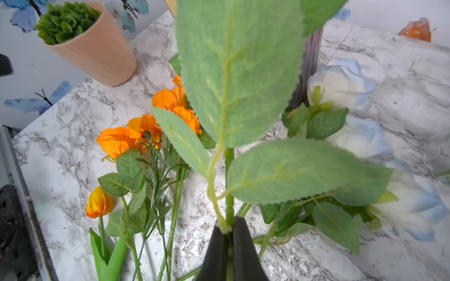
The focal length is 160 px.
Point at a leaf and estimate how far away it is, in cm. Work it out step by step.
Location: (341, 226)
Opposite edges: (331, 238), (347, 213)
Size in the image = sqrt((347 - 331)**2 + (238 - 213)**2) = 30 px
Real size ~ 3.0 cm
Distance = focal length * real size / size in the image = 160 * 3.0 / 30 = 16.0 cm
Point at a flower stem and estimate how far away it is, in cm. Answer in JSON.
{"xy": [100, 218], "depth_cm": 25.6}
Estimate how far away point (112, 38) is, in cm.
33.1
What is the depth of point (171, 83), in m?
0.37
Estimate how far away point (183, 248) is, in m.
0.23
